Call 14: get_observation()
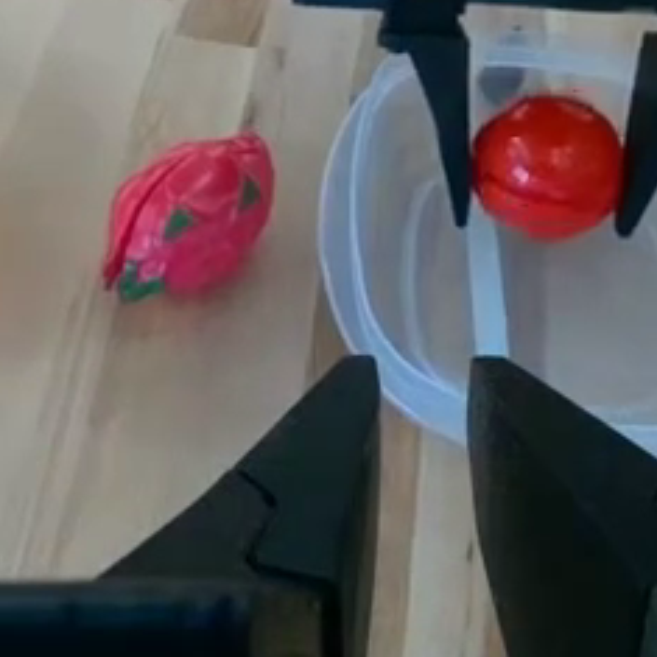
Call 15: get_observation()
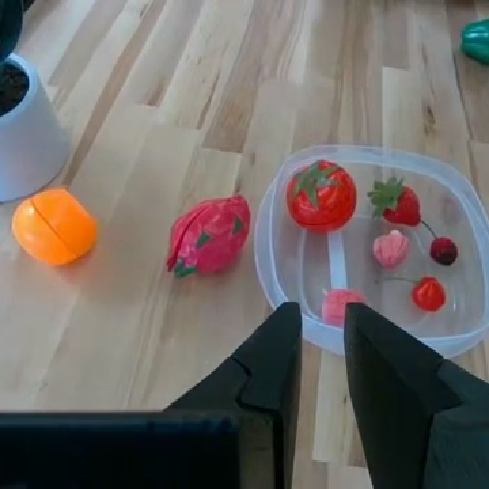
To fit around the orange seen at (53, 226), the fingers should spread 2 inches.
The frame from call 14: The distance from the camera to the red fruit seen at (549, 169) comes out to 12 inches.
